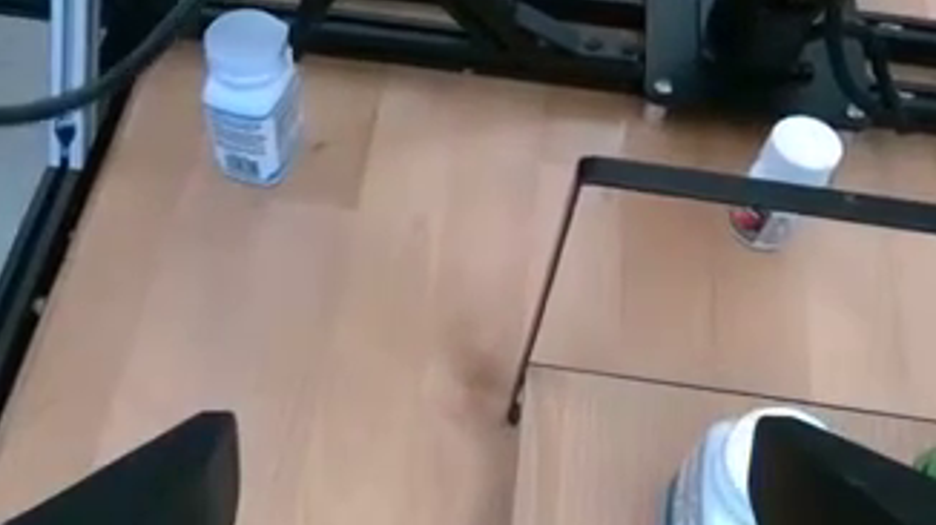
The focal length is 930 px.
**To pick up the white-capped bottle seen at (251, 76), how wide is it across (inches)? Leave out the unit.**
1.9

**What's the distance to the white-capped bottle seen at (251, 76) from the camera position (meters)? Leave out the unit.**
0.450

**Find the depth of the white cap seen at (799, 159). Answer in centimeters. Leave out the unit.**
44.1

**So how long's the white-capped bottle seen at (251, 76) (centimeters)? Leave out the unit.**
9.1

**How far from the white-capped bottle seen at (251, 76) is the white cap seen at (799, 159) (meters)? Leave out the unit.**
0.266

